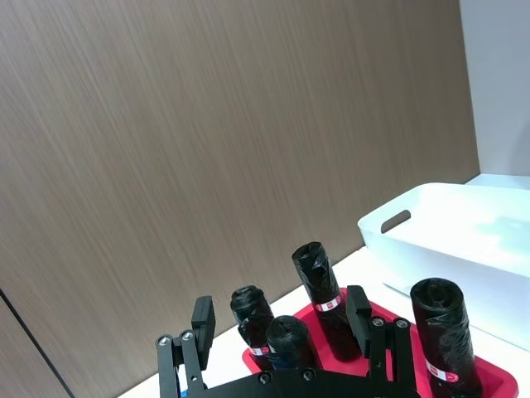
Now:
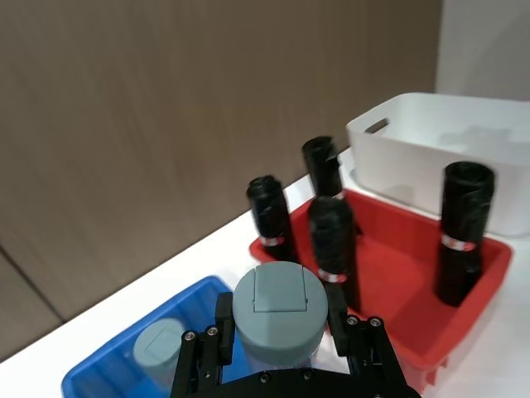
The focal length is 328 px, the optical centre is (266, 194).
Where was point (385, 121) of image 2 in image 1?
[407, 214]
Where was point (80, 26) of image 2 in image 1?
[112, 162]
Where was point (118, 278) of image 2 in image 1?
[138, 373]
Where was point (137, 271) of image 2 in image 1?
[155, 366]
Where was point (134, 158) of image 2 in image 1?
[154, 262]
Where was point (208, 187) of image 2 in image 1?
[225, 285]
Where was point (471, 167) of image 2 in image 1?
[439, 287]
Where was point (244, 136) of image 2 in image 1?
[260, 235]
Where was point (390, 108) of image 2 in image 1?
[409, 200]
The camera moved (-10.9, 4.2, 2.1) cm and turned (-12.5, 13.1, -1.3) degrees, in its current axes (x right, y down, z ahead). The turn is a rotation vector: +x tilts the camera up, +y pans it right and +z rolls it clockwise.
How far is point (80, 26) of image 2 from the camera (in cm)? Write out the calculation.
Same point in image 1: (112, 162)
Lens distortion: small
Without the rotation = (112, 162) rotated by (12.5, -13.1, 1.3) degrees = (-3, 70)
Shift in x = -3 - 80 = -83 px
Pixels from centre = -3 - 266 = -269 px
Depth = (focal length * move right - pixels from centre * move ahead) / shift = (328 * (-10.9) - (-269) * 2.1) / (-83) = (-3575.2 - (-564.9)) / (-83) = -3010.3 / (-83) = 36.3 cm
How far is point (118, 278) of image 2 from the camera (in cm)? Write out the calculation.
Same point in image 1: (138, 373)
Lens distortion: small
Without the rotation = (138, 373) rotated by (12.5, -13.1, 1.3) degrees = (55, 300)
Shift in x = 55 - 118 = -63 px
Pixels from centre = 55 - 266 = -211 px
Depth = (focal length * move right - pixels from centre * move ahead) / shift = (328 * (-10.9) - (-211) * 2.1) / (-63) = (-3575.2 - (-443.1)) / (-63) = -3132.1 / (-63) = 49.7 cm
